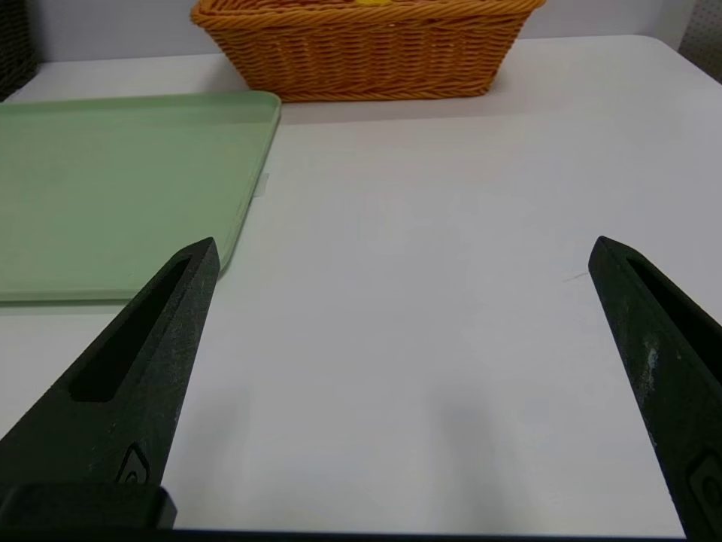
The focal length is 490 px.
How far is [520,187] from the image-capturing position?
0.329 m

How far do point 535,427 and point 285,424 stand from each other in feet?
0.340

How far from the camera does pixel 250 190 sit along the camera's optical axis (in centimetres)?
33.9

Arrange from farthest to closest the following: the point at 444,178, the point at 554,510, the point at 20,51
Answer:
1. the point at 20,51
2. the point at 444,178
3. the point at 554,510

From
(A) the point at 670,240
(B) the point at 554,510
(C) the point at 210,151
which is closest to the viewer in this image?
(B) the point at 554,510

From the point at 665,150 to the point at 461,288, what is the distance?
0.221 meters

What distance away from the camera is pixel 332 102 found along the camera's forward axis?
1.500 feet

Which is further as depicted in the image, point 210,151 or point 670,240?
point 210,151

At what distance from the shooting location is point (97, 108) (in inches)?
18.13

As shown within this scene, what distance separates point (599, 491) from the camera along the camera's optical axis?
0.583 feet

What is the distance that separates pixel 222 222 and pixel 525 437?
21.8cm

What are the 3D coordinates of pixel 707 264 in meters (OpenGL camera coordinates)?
(0.189, 0.003, -0.264)

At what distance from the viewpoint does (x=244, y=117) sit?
1.406 feet

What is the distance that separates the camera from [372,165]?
360 millimetres

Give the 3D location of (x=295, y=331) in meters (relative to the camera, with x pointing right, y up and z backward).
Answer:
(-0.033, -0.030, -0.244)

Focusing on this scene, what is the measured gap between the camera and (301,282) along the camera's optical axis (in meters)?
0.271

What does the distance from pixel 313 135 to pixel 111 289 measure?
20.6cm

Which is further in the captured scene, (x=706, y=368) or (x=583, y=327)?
(x=583, y=327)

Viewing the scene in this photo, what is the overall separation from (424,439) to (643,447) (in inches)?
3.35

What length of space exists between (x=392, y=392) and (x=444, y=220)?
129 millimetres

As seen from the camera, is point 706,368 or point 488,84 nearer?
point 706,368

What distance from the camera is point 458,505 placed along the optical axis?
0.581 feet

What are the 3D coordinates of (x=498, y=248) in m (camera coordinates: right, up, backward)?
(0.079, 0.013, -0.282)
